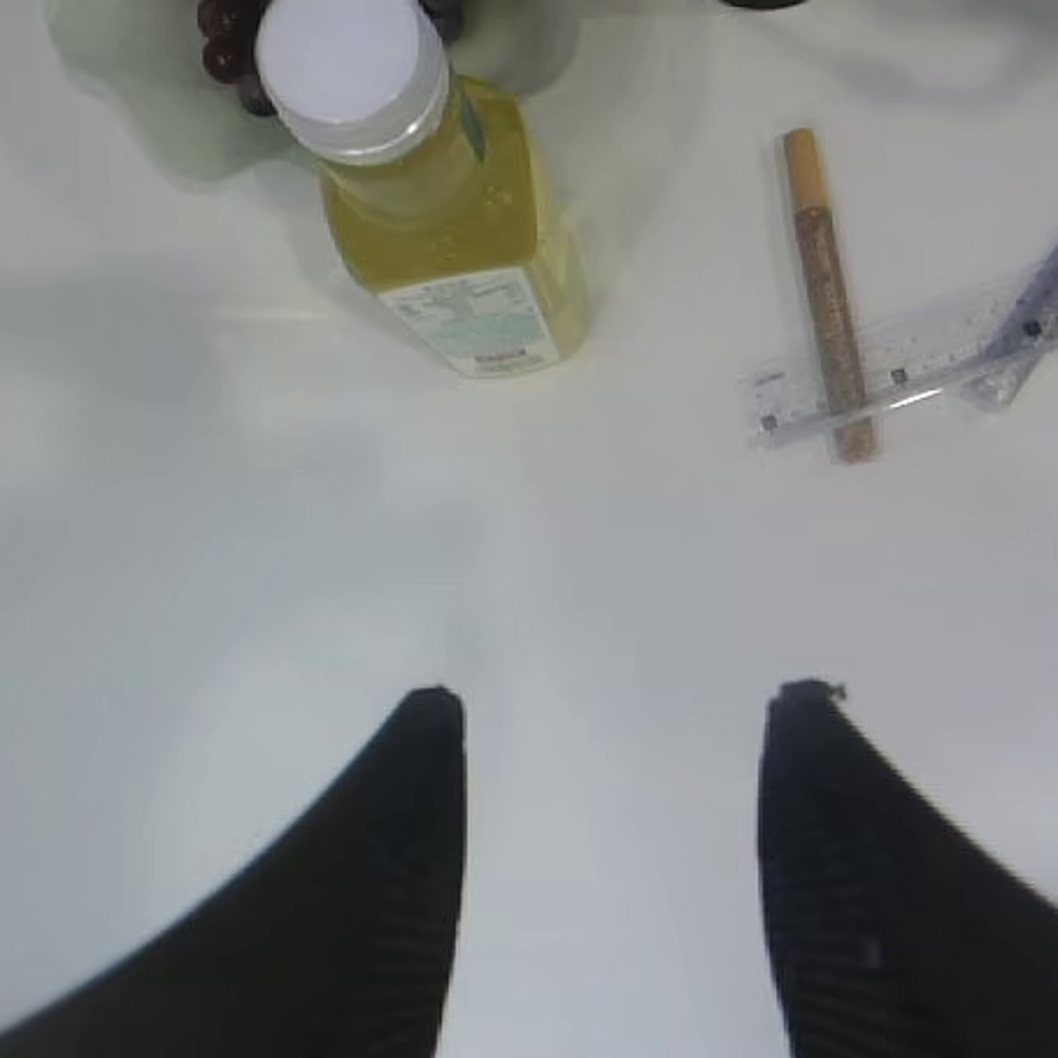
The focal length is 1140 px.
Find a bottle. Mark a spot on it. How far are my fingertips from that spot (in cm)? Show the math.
Where the fingertips would meet: at (611, 766), depth ≈ 12.0 cm
Bottle: at (440, 212), depth ≈ 29.9 cm
Ahead = object depth - fingertip depth = 29.9 - 12.0 = 17.9 cm
Right of the fingertips ≈ -4.1 cm
Down from the fingertips ≈ -9.8 cm
Distance = √(ahead² + right² + down²) = √(17.9² + (-4.1)² + (-9.8)²) = 20.8 cm
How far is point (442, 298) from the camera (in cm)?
33.5
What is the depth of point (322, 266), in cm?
46.1
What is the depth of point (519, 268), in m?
0.32
